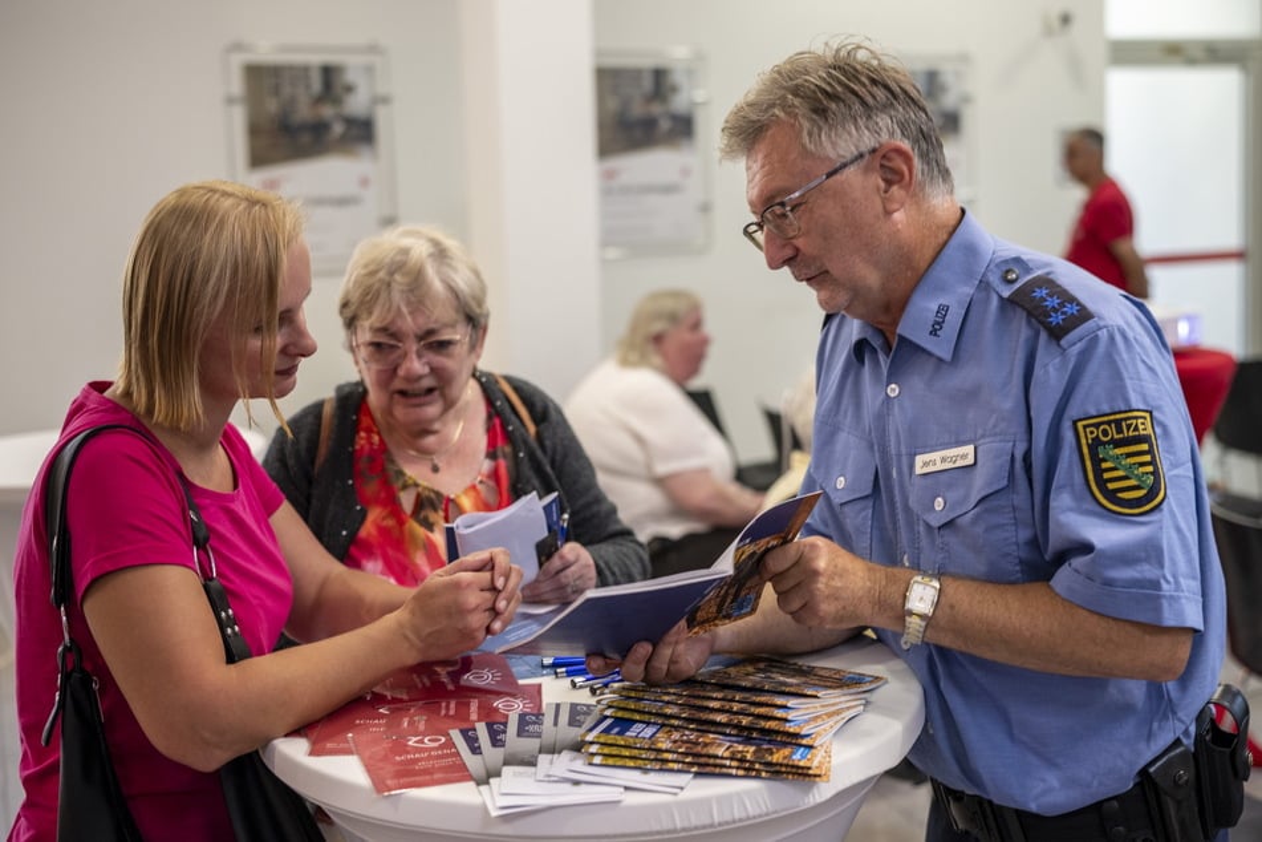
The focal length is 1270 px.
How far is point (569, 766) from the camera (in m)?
1.406
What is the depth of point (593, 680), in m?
1.768
